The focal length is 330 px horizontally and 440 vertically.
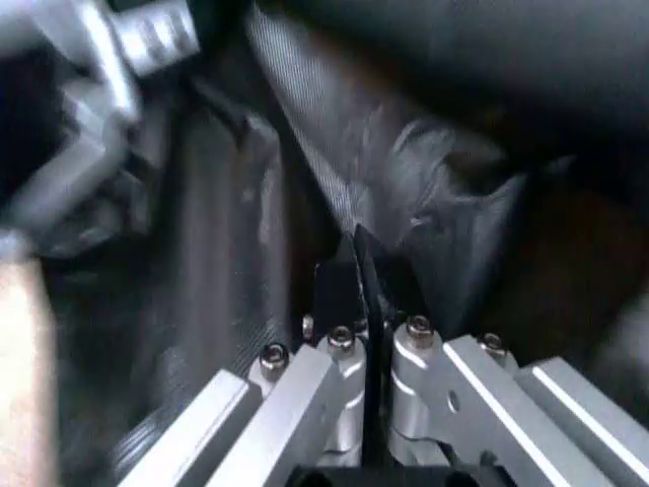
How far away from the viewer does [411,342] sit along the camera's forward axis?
0.285 feet

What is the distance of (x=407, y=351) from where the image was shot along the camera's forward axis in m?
0.09

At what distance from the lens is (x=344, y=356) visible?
86 mm

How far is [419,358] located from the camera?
0.08 metres

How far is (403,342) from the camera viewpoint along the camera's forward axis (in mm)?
87
